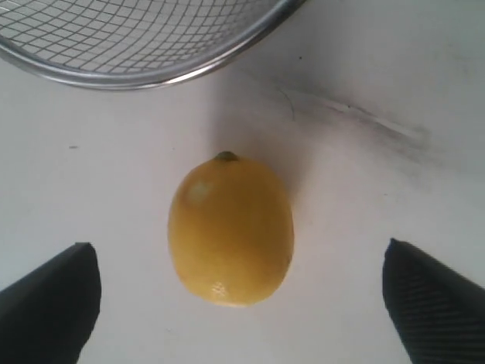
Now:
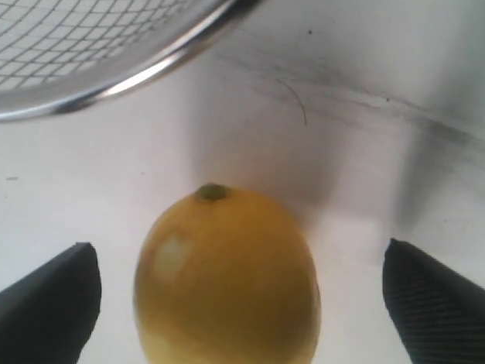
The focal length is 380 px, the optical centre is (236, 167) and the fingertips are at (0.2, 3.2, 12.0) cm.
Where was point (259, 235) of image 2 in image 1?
[256, 184]
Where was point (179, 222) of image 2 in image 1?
[204, 173]
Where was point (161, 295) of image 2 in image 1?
[190, 215]
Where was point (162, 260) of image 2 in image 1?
[192, 193]
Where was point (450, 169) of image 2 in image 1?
[389, 157]
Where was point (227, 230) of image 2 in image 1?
[236, 178]
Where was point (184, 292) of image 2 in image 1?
[206, 213]
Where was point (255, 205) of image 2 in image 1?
[255, 167]
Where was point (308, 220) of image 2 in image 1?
[290, 188]
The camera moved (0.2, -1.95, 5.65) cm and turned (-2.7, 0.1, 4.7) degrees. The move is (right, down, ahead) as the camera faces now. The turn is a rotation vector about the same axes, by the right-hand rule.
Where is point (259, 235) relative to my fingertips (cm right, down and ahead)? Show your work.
Match in image 1: (256, 184)
Lens distortion: small
Corrected for the turn = (256, 184) rotated by (2.7, -0.1, -4.7) degrees = (256, 164)
Parallax in y = 164 - 235 = -71 px
Pixels from centre = 164 - 167 = -3 px
Depth = (focal length * move down - pixels from centre * move ahead) / parallax = (380 * (-1.95) - (-3) * 5.65) / (-71) = (-741 - (-16.95)) / (-71) = -724.05 / (-71) = 10.2 cm
Right of the camera = (x - centre x) * depth / focal length = (259 - 236) * 10.2 / 380 = 0.6 cm
Down from the camera = (y - centre y) * depth / focal length = (235 - 167) * 10.2 / 380 = 1.8 cm
From the fingertips = (right, down, depth) - fingertips = (0.6, 1.8, 10.2) - (0.2, 3.2, 12.0) = (0.4, -1.4, -1.8) cm
Would closing now pinch that exact spot? no
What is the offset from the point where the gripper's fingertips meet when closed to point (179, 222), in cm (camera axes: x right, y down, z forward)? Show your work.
Match in image 1: (204, 173)
Lens distortion: small
Corrected for the turn = (204, 173) rotated by (2.7, -0.1, -4.7) degrees = (203, 158)
Parallax in y = 158 - 222 = -64 px
Pixels from centre = 158 - 167 = -9 px
Depth = (focal length * move down - pixels from centre * move ahead) / parallax = (380 * (-1.95) - (-9) * 5.65) / (-64) = (-741 - (-50.85)) / (-64) = -690.15 / (-64) = 10.8 cm
Right of the camera = (x - centre x) * depth / focal length = (179 - 236) * 10.8 / 380 = -1.6 cm
Down from the camera = (y - centre y) * depth / focal length = (222 - 167) * 10.8 / 380 = 1.6 cm
From the fingertips = (right, down, depth) - fingertips = (-1.6, 1.6, 10.8) - (0.2, 3.2, 12.0) = (-1.8, -1.6, -1.2) cm
Would closing now pinch that exact spot? no
